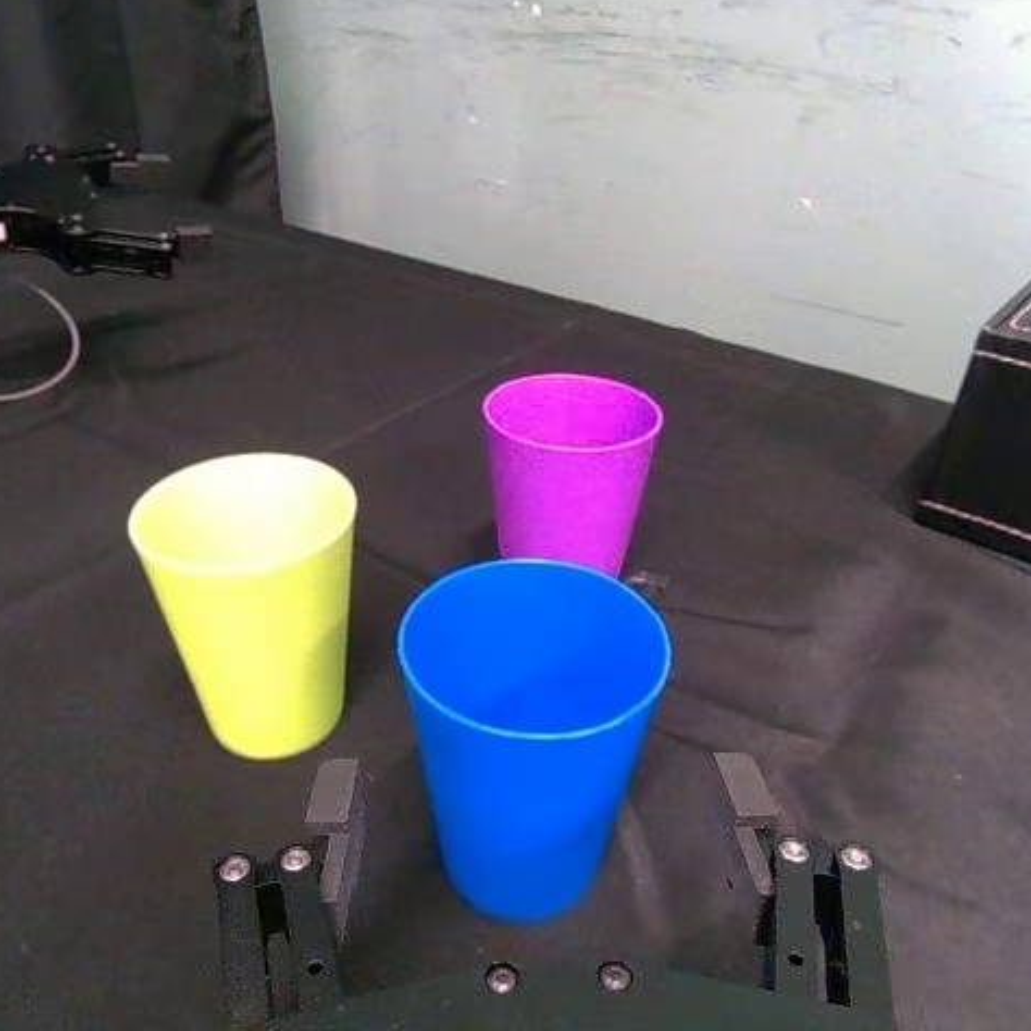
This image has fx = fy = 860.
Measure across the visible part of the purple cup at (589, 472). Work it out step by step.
Physical size ≈ 5.4 cm
Opposite edges: (490, 457), (645, 482)
Apparent size = √((645 - 490)² + (482 - 457)²) = 157 px
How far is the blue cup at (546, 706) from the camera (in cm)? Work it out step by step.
Physical size ≈ 9.2 cm
Opposite edges: (515, 559), (586, 893)
Apparent size = √((586 - 515)² + (893 - 559)²) = 341 px
Depth = focal length × physical size / apparent size = 860 × 9.2 / 341 = 23.2 cm
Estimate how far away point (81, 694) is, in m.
0.295
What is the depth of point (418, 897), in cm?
23.3
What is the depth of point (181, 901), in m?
0.231
